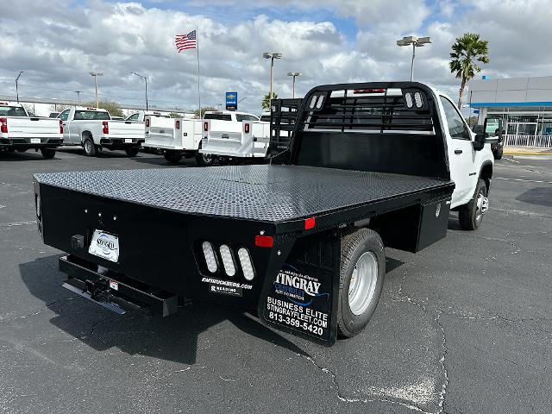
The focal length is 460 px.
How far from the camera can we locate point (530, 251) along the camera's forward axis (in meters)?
6.25

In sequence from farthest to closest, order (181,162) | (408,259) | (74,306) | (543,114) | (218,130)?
(543,114), (181,162), (218,130), (408,259), (74,306)

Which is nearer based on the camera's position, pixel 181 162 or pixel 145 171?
pixel 145 171

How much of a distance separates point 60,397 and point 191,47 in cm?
3211

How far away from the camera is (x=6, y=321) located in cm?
362

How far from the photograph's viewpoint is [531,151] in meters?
32.0

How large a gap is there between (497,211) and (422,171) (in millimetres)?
5018

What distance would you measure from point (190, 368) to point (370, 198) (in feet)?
5.49

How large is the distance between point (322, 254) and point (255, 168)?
2719 millimetres

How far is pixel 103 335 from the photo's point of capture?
3.48m

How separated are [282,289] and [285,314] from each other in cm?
17

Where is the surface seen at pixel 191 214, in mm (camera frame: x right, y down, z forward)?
(-447, 39, 2406)

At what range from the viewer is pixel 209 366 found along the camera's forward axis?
309 cm

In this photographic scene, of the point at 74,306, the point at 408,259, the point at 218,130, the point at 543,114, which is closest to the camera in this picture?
the point at 74,306

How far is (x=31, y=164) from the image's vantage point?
15.0 metres

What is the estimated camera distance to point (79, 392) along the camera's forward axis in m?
2.74

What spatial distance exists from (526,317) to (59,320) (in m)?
3.97

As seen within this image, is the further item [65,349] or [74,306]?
[74,306]

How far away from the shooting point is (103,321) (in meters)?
3.73

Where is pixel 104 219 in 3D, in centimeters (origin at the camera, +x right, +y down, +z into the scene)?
(-111, 8, 295)

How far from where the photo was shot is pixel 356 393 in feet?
9.27

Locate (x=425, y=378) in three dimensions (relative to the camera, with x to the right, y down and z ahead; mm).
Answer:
(985, 1127, 3010)

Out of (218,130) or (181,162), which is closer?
(218,130)
